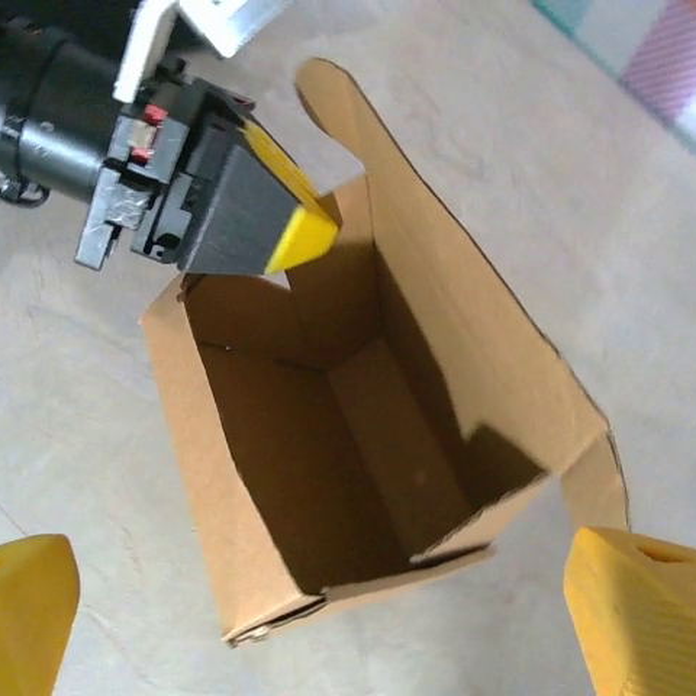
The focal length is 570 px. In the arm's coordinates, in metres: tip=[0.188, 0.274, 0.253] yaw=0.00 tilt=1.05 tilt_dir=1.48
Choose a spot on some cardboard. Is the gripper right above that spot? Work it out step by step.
Cardboard: pixel (369, 413)
Where the gripper would land: (255, 673)
Offset right in the image ≈ 0.064 m
Offset up in the image ≈ 0.143 m
Image right, in the arm's axes = (cos(yaw), sin(yaw)) = (cos(0.00), sin(0.00)) = (1.000, 0.000)
Image up, in the arm's axes = (-sin(yaw), cos(yaw)) = (0.000, 1.000)
Move = offset right · image right + offset up · image up = 0.064 · (1.000, 0.000) + 0.143 · (0.000, 1.000) = (0.064, 0.143) m
Goal = tip + move = (0.188, 0.274) + (0.064, 0.143) = (0.252, 0.417) m
Length of the move = √(0.064² + 0.143²) = 0.157 m
Lined up (within 0.02 m)? 0.157 ≥ 0.02, so no
